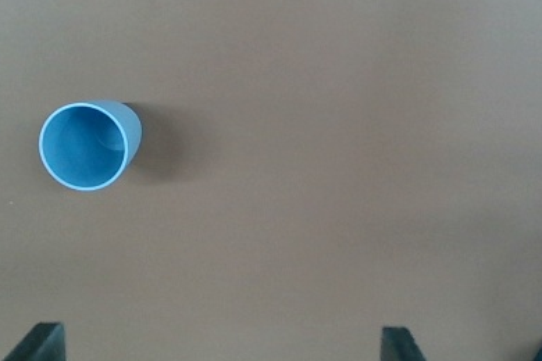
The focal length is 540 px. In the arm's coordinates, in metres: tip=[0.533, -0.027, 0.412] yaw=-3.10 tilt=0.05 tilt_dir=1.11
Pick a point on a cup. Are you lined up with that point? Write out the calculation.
Cup: pixel (88, 142)
Where the gripper would land: (258, 137)
Error right in the picture: about -0.176 m
Error up in the picture: about 0.000 m
Picture right, in the arm's axes = (cos(yaw), sin(yaw)) = (cos(-3.10), sin(-3.10)) = (-0.999, -0.042)
Picture up, in the arm's axes = (-sin(yaw), cos(yaw)) = (0.042, -0.999)
Move = error right * picture right + error up * picture up = -0.176 * (-0.999, -0.042) + 0.000 * (0.042, -0.999) = (0.176, 0.007) m
New position = tip + move = (0.533, -0.027) + (0.176, 0.007) = (0.709, -0.020) m
Distance to move = sqrt(0.176^2 + 0.007^2) = 0.176 m
Lined up (within 0.02 m)? 0.176 >= 0.02, so no
